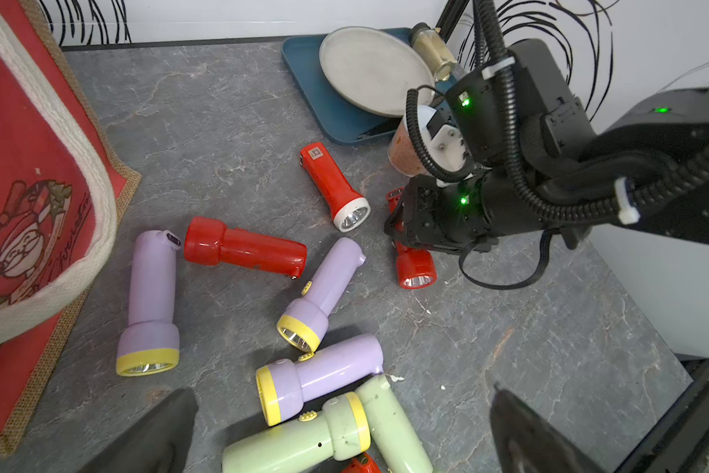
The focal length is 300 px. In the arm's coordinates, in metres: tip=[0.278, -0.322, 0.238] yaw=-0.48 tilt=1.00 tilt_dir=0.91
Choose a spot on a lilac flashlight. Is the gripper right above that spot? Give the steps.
Lilac flashlight: at (292, 384)
Going straight down, the gripper lands at: (280, 405)
Error right in the image ≈ 0.009 m
Error up in the image ≈ 0.015 m
Image right, in the arm's axes = (cos(yaw), sin(yaw)) = (cos(-0.48), sin(-0.48)) = (0.887, -0.462)
Image up, in the arm's axes = (-sin(yaw), cos(yaw)) = (0.462, 0.887)
Move = error right * image right + error up * image up = 0.009 * (0.887, -0.462) + 0.015 * (0.462, 0.887) = (0.015, 0.009) m
Goal = tip + move = (0.278, -0.322) + (0.015, 0.009) = (0.293, -0.313) m
Length of the move = sqrt(0.015^2 + 0.009^2) = 0.017 m
Lined up (within 0.02 m)? 0.017 < 0.02, so yes
